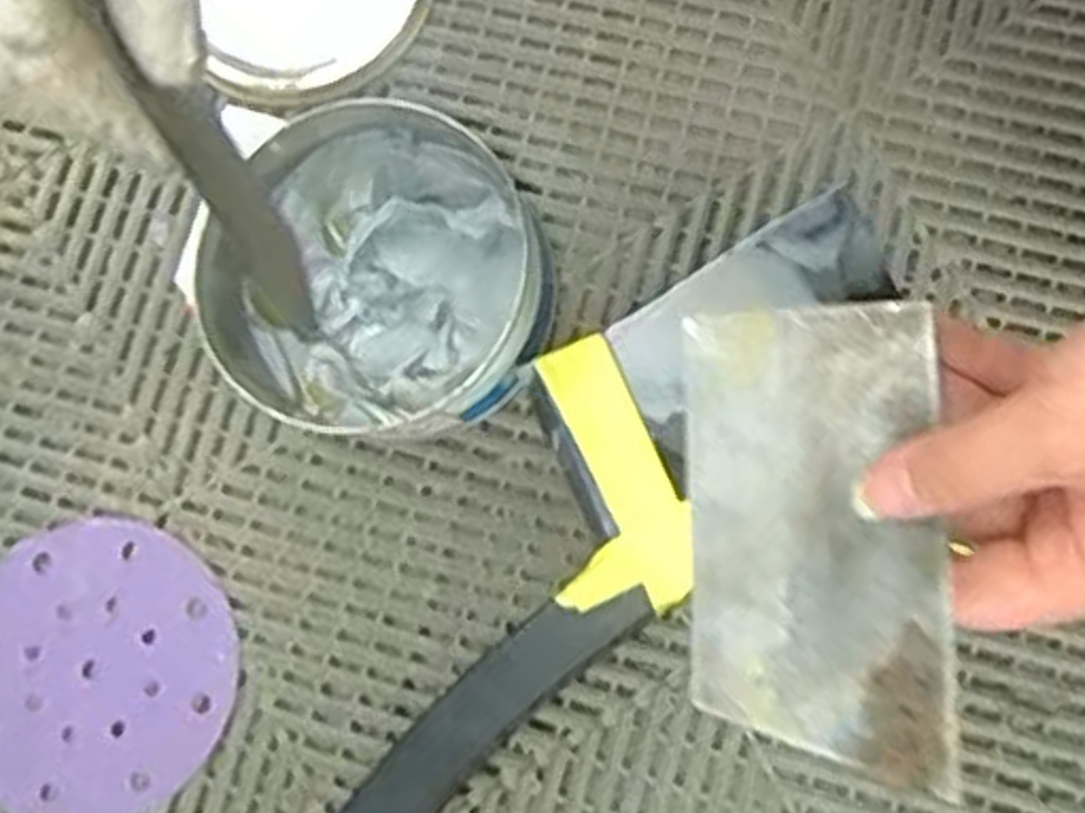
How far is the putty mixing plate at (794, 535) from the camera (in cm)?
35.7
